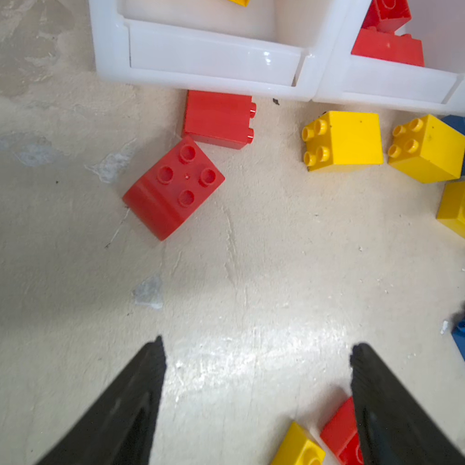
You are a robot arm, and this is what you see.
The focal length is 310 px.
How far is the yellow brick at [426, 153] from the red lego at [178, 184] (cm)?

Around 16.5 cm, point to point.

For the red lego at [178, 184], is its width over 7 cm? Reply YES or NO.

NO

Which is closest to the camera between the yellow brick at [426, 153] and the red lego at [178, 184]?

The red lego is closer to the camera.

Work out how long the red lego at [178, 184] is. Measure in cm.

It's about 4.7 cm long.

